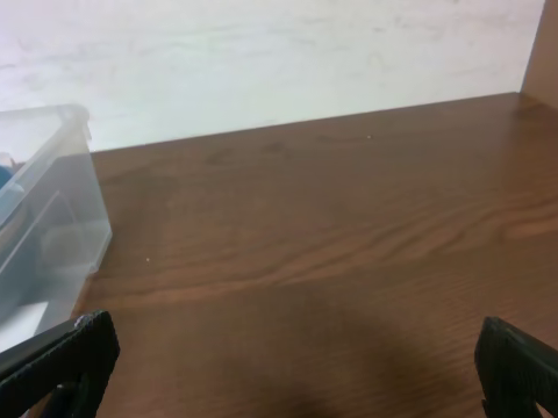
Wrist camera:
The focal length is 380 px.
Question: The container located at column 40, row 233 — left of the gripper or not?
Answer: yep

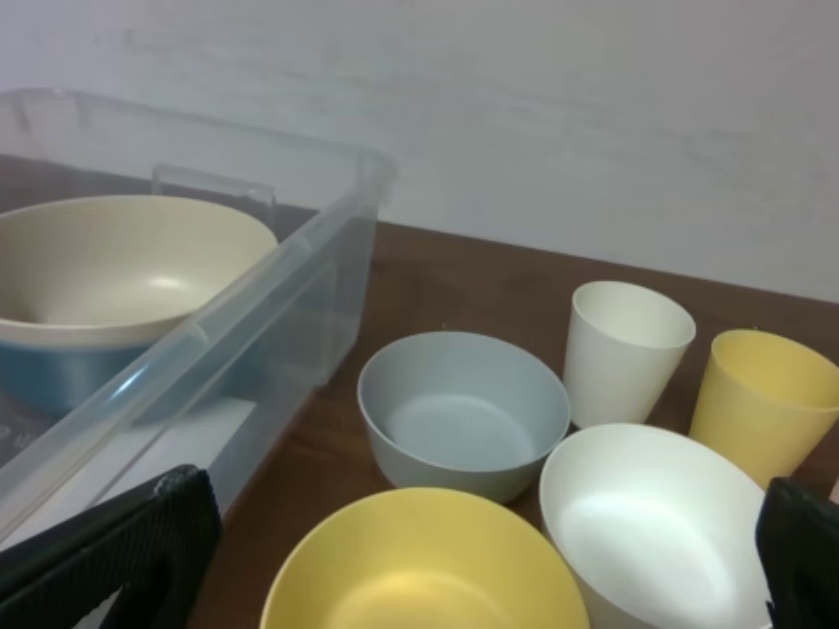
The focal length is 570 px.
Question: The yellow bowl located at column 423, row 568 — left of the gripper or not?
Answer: yep

